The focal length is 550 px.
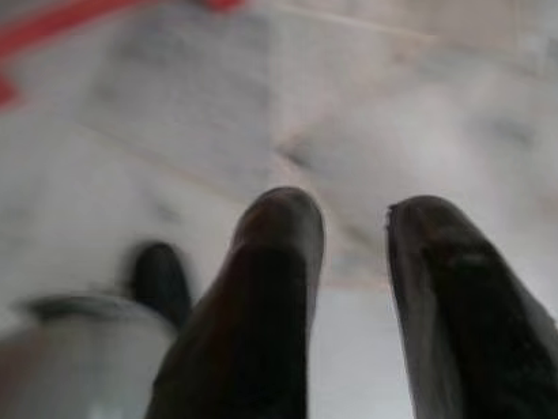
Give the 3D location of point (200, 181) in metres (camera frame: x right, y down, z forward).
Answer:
(-0.092, -0.034, 0.665)

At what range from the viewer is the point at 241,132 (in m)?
0.667

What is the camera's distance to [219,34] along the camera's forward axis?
66.4 centimetres

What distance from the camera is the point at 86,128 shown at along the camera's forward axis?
0.661m

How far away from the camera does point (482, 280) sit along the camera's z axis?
0.066 m

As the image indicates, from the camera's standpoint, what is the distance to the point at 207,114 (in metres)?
0.664

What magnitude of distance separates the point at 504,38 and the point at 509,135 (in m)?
0.134

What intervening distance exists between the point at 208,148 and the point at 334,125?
0.155 m

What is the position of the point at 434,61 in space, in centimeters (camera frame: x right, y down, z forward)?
(20.3, -19.3, 69.2)

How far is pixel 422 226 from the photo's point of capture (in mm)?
81

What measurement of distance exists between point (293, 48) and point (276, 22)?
38 mm

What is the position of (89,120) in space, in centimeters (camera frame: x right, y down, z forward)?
(-22.1, -10.6, 66.2)

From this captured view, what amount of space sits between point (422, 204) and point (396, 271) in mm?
12

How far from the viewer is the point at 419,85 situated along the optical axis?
2.252 feet

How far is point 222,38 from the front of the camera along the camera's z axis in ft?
2.178

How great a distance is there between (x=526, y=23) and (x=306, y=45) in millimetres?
315

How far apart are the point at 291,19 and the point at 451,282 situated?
0.652m

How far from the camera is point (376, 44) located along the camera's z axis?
0.682m
